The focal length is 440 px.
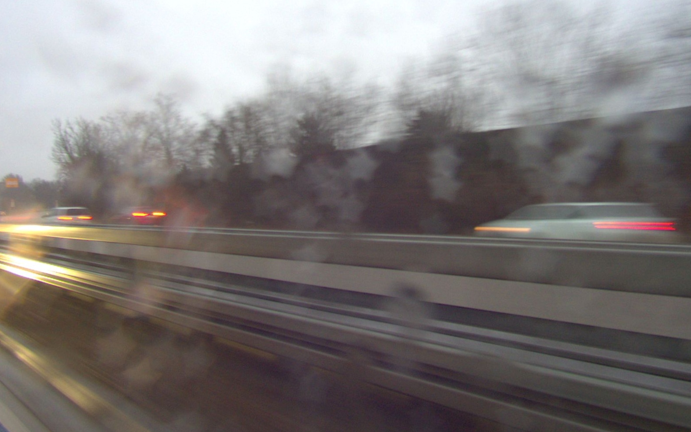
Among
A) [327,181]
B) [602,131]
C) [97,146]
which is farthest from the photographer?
[97,146]

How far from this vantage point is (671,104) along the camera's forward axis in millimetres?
19303

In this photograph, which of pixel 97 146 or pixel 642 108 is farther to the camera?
pixel 97 146

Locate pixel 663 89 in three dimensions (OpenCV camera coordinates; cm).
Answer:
(1334, -515, 1867)

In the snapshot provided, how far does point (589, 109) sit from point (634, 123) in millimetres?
2095

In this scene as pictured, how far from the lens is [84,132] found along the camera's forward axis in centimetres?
5723

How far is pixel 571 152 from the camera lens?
59.2 ft

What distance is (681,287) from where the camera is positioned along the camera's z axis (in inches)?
70.7

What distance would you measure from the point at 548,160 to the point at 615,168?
2784 mm

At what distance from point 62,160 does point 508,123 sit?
68.2 metres

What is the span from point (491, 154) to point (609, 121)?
223 inches

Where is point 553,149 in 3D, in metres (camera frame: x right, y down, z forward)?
(10.39, -3.23, 22.13)

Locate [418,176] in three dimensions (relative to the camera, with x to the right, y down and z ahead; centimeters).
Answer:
(405, -214, 2441)

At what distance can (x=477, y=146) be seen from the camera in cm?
2487

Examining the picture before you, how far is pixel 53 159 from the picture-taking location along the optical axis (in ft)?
215

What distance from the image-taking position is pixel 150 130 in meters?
42.9

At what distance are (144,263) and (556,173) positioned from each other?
18677 mm

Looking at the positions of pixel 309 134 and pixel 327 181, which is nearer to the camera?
pixel 309 134

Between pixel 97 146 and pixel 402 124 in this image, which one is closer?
pixel 402 124

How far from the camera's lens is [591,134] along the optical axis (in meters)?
19.4

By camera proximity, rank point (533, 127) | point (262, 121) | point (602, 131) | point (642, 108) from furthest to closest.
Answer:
point (262, 121)
point (533, 127)
point (602, 131)
point (642, 108)

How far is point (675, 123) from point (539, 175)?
5730 millimetres

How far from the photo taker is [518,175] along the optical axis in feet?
75.2
